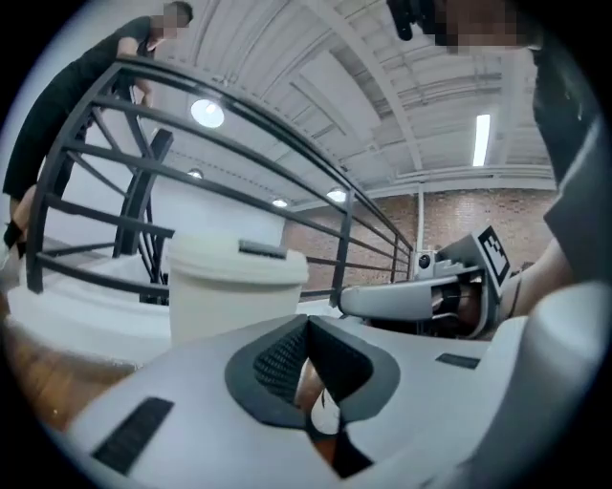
Could you tell me how far apart the spot at pixel (x=242, y=272) and the spot at pixel (x=228, y=263) really are?

2.1 centimetres

Assess if the spot at pixel (x=260, y=330) is at a larger distance from the camera than the spot at pixel (x=351, y=192).

No

Along the viewing direction, how far away is the spot at pixel (x=286, y=288)?

22.8 centimetres

distance from camera to the spot at pixel (x=300, y=138)?

70.5 centimetres

